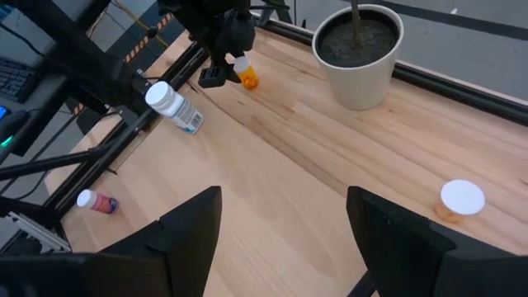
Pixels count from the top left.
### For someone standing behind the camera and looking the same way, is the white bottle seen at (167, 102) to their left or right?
left

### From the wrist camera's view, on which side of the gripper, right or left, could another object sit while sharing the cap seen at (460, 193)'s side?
right

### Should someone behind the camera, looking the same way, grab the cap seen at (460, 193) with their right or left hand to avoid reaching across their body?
right

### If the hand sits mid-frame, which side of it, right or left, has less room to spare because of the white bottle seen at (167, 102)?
left

